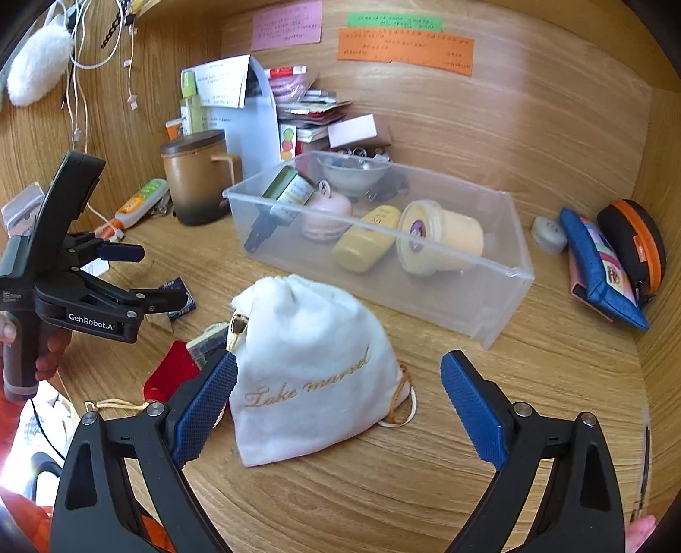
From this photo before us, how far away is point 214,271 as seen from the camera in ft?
0.788

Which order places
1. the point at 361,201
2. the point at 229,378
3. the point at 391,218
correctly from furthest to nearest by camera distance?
the point at 361,201
the point at 391,218
the point at 229,378

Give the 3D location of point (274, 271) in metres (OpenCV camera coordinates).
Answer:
(-0.061, -0.004, 0.241)

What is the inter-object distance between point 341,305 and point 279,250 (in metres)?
0.115

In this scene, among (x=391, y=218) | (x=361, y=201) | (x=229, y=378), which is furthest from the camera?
(x=361, y=201)

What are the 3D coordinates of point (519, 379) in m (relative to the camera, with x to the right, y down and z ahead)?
(0.136, 0.077, 0.157)

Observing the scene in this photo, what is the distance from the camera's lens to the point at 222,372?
3.49 inches

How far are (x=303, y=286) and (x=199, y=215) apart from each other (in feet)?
0.778

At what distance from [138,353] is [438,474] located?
228mm

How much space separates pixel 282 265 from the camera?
239 millimetres

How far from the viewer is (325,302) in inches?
5.10

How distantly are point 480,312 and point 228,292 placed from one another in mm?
202

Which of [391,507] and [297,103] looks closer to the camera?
[391,507]

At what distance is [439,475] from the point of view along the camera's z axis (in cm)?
11.3

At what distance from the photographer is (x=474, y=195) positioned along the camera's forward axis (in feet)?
0.838

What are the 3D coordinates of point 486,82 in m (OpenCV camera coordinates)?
(0.199, -0.265, 0.249)

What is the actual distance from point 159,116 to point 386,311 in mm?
460

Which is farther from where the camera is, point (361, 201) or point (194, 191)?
point (361, 201)

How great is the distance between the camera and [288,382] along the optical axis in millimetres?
113

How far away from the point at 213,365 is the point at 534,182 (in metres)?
0.431

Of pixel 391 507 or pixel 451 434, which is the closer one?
pixel 391 507

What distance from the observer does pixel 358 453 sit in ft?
0.414

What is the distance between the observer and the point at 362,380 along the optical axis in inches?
4.93
